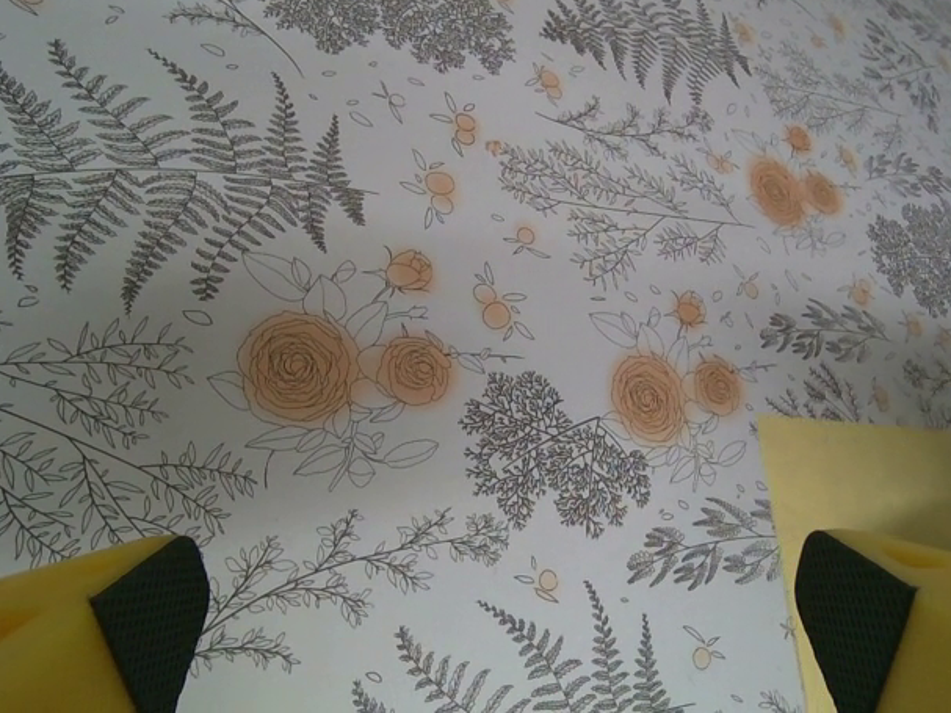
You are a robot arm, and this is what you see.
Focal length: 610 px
distance, fingertips to the yellow paper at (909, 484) ... 32.1 centimetres
